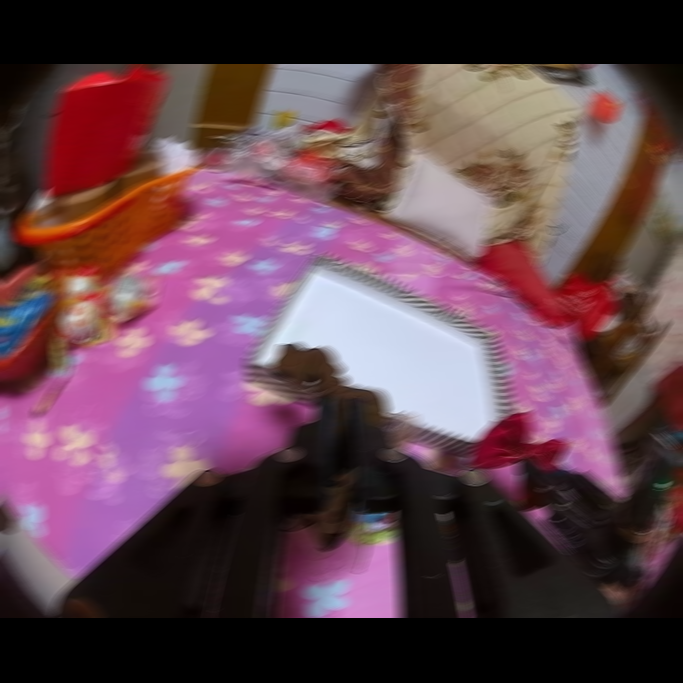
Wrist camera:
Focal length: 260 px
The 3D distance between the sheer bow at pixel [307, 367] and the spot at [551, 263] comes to 1.544 m.
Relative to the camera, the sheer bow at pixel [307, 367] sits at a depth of 0.154 m.
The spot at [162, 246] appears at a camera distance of 0.346 m.
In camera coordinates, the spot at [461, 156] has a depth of 0.779 m.
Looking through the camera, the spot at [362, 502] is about 0.065 m away.
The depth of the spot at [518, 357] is 0.463 m.
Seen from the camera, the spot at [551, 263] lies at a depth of 1.038 m.
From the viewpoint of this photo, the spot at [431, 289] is 0.484 m away.
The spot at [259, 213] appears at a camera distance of 0.505 m.
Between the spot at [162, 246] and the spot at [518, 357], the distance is 0.709 m.
